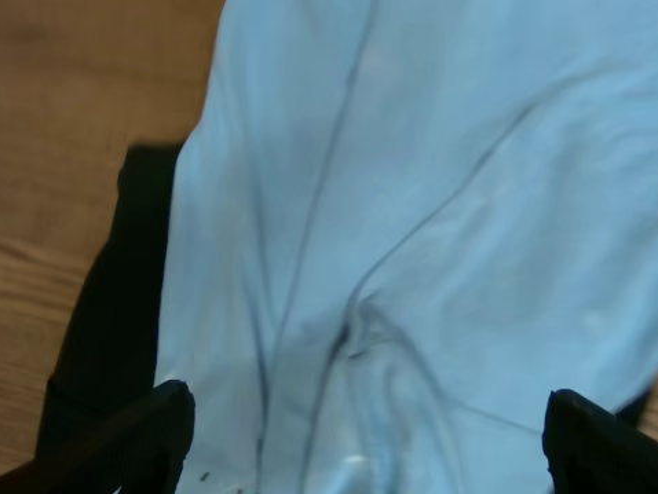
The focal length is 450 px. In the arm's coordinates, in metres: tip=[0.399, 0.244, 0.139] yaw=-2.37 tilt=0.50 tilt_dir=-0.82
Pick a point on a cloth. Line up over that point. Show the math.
Cloth: pixel (430, 266)
Spot straight below the gripper: (366, 327)
Gap right in the image: about 0.032 m
Gap up in the image: about 0.030 m
Image right, in the arm's axes = (cos(yaw), sin(yaw)) = (cos(-2.37), sin(-2.37)) = (-0.717, -0.697)
Image up, in the arm's axes = (-sin(yaw), cos(yaw)) = (0.697, -0.717)
Move = gap right * image right + gap up * image up = 0.032 * (-0.717, -0.697) + 0.030 * (0.697, -0.717) = (-0.002, -0.044) m
Target = tip + move = (0.399, 0.244) + (-0.002, -0.044) = (0.397, 0.200) m
Length of the move = sqrt((-0.002)^2 + (-0.044)^2) = 0.044 m
Lined up before the move (within 0.02 m)? 0.044 >= 0.02, so no
